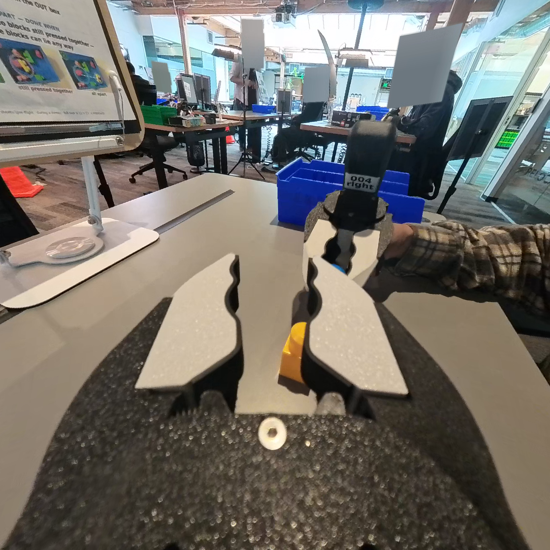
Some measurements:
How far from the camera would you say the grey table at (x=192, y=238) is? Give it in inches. 17.4 in
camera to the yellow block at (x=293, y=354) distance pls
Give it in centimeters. 20.9 cm
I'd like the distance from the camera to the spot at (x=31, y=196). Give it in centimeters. 232.4 cm
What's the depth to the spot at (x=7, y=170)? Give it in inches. 86.8 in
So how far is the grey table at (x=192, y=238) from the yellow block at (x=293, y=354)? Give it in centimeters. 32.4 cm
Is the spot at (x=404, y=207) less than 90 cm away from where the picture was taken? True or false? True
